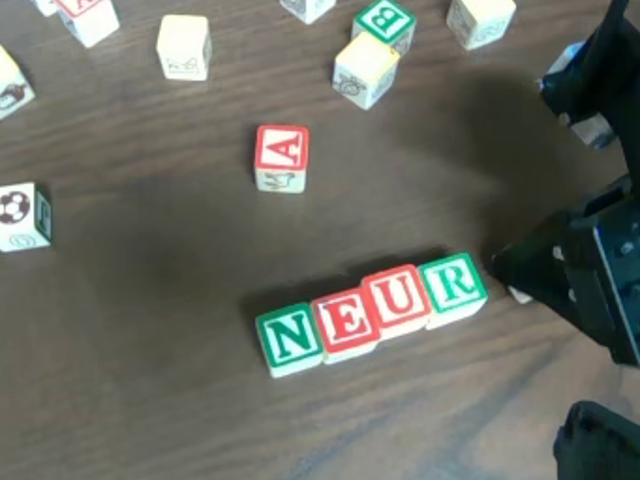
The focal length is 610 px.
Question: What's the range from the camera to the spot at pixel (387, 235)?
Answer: 37.2 cm

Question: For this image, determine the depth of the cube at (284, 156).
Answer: 35.4 cm

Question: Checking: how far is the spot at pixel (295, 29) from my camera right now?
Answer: 42.5 cm

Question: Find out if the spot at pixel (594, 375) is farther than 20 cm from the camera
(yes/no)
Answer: Yes

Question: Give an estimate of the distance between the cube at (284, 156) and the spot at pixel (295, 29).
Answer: 12.3 cm

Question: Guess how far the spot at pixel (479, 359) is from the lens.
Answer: 34.9 cm

